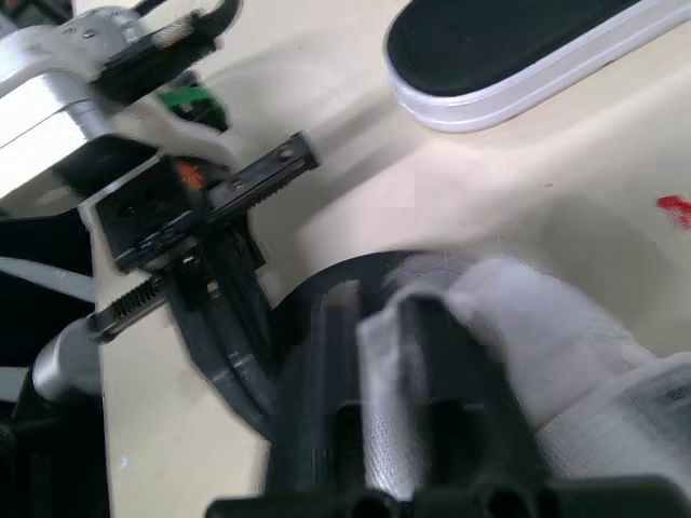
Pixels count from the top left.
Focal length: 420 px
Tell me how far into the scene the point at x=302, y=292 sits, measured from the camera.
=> 15.1 cm
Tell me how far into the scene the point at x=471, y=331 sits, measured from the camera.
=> 7.7 cm
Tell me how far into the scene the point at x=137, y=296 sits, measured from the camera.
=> 16.8 cm
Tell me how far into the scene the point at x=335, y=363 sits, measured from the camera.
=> 7.0 cm
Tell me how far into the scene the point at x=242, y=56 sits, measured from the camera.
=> 29.8 cm
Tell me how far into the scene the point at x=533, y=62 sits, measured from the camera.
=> 16.4 cm
